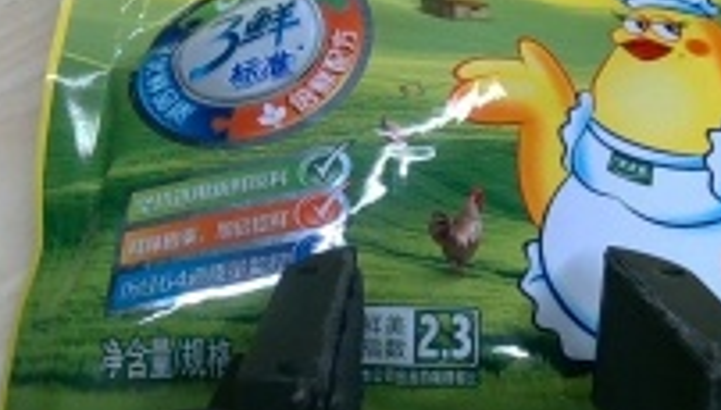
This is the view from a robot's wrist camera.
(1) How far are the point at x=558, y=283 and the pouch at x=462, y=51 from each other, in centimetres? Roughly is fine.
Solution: 4 centimetres
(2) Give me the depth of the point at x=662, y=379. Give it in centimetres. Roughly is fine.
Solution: 8 centimetres
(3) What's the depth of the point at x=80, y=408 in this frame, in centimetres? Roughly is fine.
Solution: 11 centimetres
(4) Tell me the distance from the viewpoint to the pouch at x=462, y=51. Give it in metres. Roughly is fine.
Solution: 0.13 metres
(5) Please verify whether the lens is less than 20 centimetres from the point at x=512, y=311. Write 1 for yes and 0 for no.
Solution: 1
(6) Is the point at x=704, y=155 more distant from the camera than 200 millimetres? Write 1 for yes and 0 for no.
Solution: 0
